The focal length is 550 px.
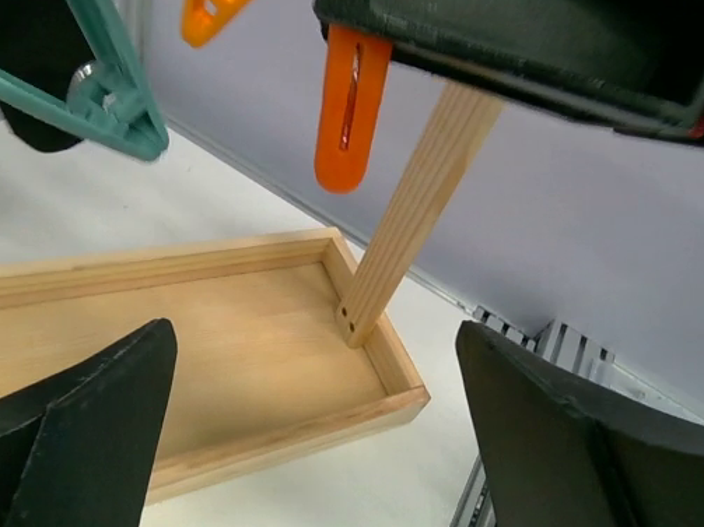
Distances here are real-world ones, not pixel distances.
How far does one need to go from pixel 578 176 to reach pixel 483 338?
535 mm

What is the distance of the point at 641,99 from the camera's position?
0.365 ft

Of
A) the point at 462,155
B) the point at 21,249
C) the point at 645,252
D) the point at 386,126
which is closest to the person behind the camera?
the point at 462,155

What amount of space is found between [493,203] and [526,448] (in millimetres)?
597

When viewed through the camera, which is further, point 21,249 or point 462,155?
point 21,249

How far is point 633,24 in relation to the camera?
11.6 cm

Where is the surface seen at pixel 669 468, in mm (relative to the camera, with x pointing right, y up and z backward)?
(35, -23, -62)

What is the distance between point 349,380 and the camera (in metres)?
0.574

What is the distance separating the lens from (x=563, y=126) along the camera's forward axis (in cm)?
58.6

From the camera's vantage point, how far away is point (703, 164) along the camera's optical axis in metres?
0.547

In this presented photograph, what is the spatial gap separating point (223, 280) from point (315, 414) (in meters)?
0.184

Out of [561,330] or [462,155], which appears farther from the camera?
[561,330]

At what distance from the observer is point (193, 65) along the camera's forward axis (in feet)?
2.586

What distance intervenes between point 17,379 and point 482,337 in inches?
18.61

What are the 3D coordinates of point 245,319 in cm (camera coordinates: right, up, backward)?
(-11.5, -6.0, -58.4)

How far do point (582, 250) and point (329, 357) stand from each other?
1.073 feet

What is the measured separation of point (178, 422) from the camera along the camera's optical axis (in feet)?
1.597

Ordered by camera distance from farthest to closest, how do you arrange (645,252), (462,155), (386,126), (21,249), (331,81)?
(386,126) > (645,252) > (21,249) > (462,155) > (331,81)

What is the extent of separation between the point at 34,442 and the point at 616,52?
0.130 metres

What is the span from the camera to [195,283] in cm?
59.3

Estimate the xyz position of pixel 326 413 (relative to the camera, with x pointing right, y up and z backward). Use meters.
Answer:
(-0.026, -0.149, -0.541)

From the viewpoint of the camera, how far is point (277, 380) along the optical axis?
21.55 inches

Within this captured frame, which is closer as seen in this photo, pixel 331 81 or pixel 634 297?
pixel 331 81
